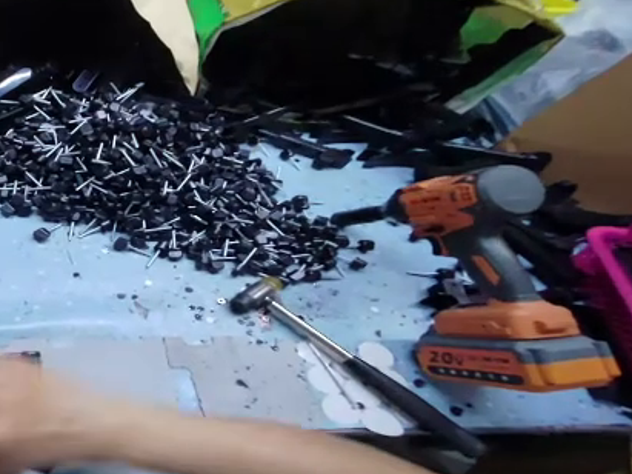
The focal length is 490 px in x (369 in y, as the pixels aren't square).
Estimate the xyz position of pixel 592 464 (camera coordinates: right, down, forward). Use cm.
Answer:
(29.0, 36.7, 85.0)

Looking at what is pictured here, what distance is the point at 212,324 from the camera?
1.728 ft

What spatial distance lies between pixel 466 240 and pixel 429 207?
49 millimetres

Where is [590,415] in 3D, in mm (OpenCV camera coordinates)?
(230, 230, 678)

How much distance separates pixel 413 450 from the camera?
3.093 feet

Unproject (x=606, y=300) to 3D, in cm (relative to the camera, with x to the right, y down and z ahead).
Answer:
(27.3, 9.2, 76.7)

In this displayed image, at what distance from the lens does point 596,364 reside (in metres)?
0.562

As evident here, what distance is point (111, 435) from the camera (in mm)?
250

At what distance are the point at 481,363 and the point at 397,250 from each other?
8.41 inches

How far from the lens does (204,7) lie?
68.2 centimetres

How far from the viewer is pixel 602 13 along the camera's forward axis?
1298mm

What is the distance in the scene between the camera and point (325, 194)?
746 millimetres

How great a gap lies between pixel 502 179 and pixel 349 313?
220 mm

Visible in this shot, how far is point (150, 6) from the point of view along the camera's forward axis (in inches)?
21.73

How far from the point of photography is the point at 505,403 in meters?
0.636
